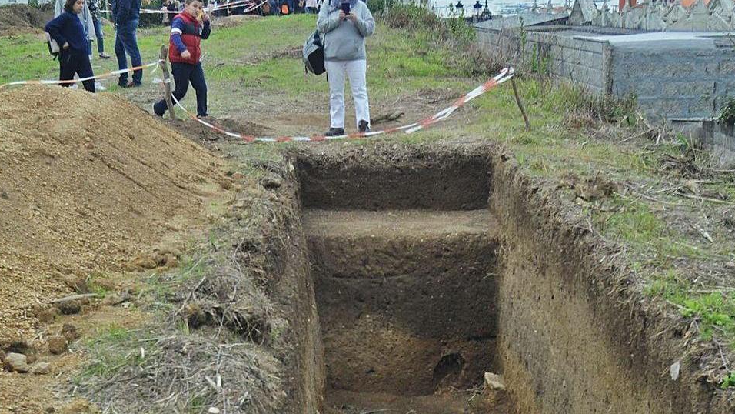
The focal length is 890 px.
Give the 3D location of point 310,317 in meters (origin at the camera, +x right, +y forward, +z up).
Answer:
(-0.49, 7.59, -0.94)

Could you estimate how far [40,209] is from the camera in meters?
5.69

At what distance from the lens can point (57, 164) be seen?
632cm

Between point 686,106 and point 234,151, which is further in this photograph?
point 686,106

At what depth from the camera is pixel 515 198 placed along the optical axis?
7.91 m

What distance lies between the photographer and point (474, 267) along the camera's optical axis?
8369 mm

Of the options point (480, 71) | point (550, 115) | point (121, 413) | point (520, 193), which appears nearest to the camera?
point (121, 413)

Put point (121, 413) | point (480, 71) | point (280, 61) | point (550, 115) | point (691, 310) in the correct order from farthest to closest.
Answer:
point (280, 61)
point (480, 71)
point (550, 115)
point (691, 310)
point (121, 413)

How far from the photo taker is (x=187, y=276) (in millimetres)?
5304

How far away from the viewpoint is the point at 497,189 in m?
8.64

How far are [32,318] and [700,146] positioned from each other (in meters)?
6.15

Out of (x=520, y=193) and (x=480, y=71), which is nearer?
(x=520, y=193)

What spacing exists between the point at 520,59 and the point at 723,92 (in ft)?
12.3

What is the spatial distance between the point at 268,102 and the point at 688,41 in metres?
5.45

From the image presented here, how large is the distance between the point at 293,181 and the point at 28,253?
3.68 meters

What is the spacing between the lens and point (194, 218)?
6.67 metres

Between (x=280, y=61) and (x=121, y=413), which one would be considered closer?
(x=121, y=413)

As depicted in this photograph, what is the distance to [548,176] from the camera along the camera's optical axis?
7471 mm

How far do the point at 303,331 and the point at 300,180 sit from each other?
2.47m

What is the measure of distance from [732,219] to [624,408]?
171cm

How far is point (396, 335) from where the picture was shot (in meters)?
8.55

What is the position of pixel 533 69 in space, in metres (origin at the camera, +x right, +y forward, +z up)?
(2.38, 12.88, 1.97)

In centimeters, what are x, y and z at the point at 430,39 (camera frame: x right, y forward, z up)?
(131, 1846, 345)
